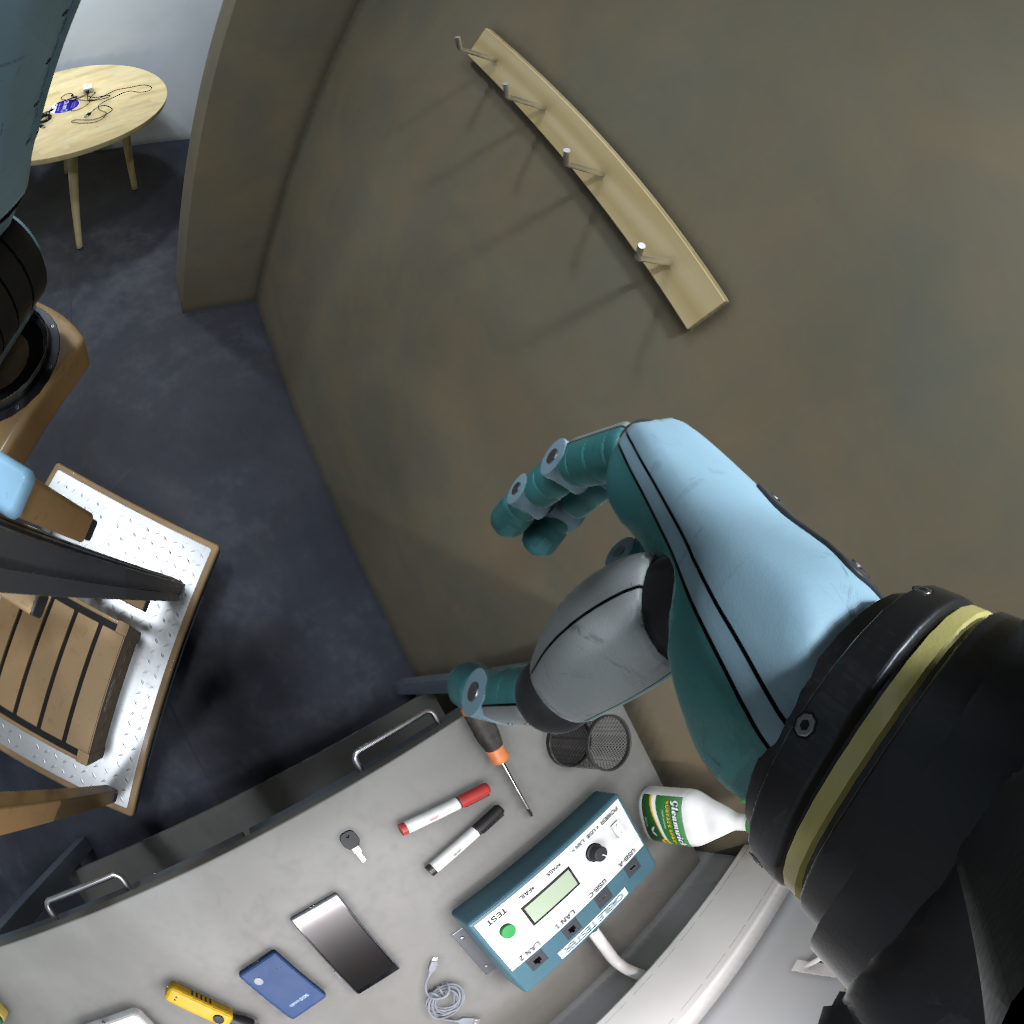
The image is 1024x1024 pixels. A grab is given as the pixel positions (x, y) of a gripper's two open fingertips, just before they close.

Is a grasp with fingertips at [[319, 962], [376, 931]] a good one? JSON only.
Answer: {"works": true}

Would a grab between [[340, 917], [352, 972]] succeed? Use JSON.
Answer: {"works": false, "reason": "too_narrow"}

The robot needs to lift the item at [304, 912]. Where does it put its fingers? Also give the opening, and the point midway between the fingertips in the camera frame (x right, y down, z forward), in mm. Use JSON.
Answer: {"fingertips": [[318, 962], [374, 928]], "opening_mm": 90, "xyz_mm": [-204, 537, 422]}

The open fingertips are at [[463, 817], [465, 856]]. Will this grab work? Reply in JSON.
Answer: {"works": true}

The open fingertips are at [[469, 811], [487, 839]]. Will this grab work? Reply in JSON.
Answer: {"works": true}

